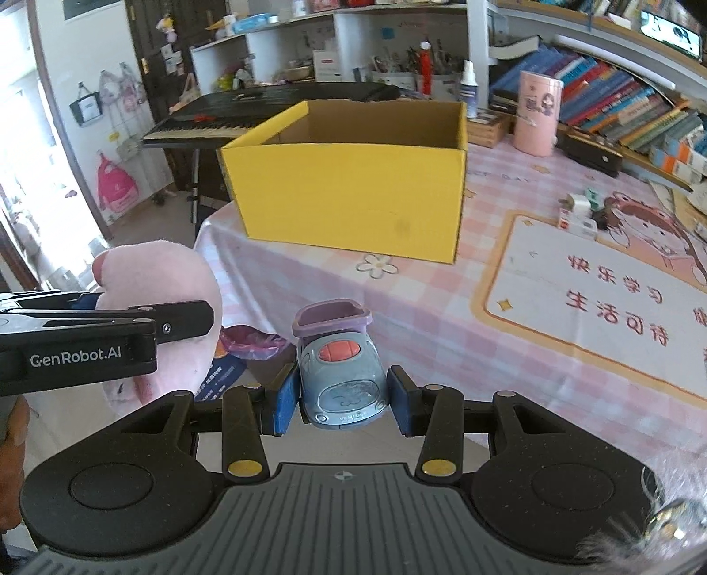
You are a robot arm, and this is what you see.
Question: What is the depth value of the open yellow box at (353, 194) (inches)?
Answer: 11.4 inches.

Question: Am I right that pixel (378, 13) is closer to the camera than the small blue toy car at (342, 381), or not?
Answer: No.

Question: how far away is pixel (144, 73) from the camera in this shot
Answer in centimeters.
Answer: 167.0 centimeters.

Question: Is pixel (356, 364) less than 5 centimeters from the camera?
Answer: No.

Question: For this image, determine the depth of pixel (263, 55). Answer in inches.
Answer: 37.5 inches.

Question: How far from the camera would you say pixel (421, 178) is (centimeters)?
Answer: 25.6 centimeters.

